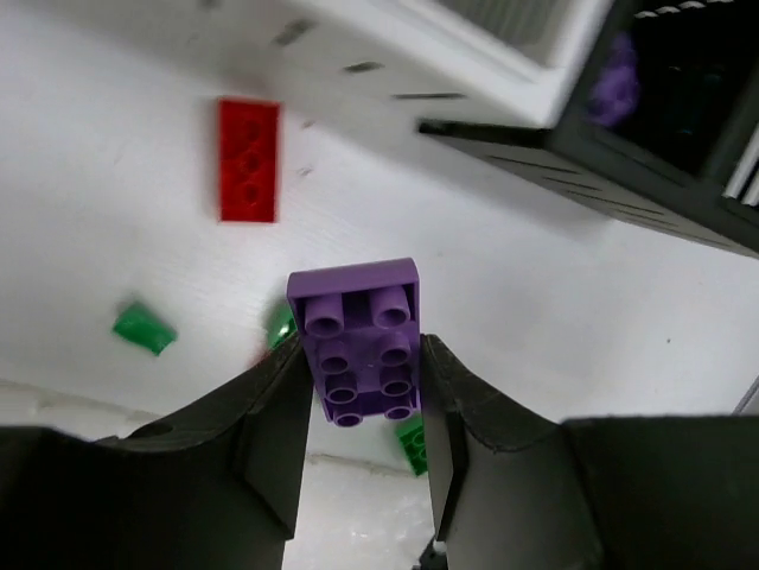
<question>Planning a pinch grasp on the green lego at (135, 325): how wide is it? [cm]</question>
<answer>The real width of the green lego at (135, 325) is roughly 1.9 cm.</answer>
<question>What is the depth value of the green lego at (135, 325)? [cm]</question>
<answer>The camera is separated from the green lego at (135, 325) by 26.1 cm.</answer>
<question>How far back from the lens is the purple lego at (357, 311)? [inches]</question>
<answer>The distance from the camera to the purple lego at (357, 311) is 5.0 in.</answer>
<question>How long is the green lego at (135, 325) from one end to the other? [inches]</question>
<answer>Judging from the image, the green lego at (135, 325) is about 1.2 in long.</answer>
